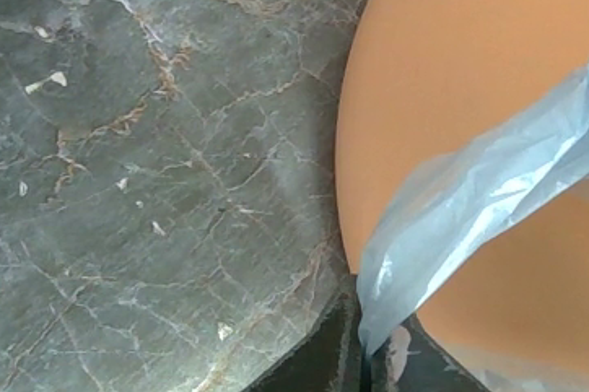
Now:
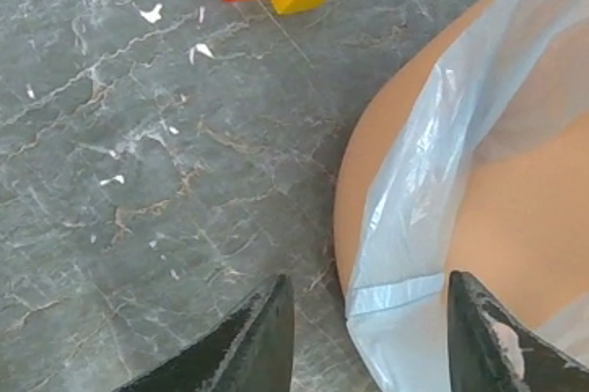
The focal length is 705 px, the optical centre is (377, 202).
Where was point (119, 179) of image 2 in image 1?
[58, 79]
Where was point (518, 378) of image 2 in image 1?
on the gripper
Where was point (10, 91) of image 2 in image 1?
out of view
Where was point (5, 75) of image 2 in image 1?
out of view
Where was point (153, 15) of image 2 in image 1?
out of view
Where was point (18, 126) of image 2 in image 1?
out of view
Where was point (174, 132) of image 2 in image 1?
out of view
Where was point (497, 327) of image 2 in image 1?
on the gripper
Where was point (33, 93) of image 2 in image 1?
out of view
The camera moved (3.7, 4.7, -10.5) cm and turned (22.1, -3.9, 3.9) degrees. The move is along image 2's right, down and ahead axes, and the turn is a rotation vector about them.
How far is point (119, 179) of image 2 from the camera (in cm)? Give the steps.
In image 1: (58, 79)
Lens distortion: small
Corrected for the turn = (58, 79) rotated by (-22.1, 3.9, -3.9) degrees = (113, 374)
Parallax in y = 374 - 179 = 195 px
Pixels from centre = 374 - 202 = 172 px
Depth = (focal length * move down - pixels from centre * move ahead) / parallax = (705 * 4.7 - 172 * (-10.5)) / 195 = (3313.5 - (-1806)) / 195 = 5119.5 / 195 = 26.3 cm
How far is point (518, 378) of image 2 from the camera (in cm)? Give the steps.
In image 1: it moves with the camera, so can't triangulate
Estimated depth ~ 9.0 cm
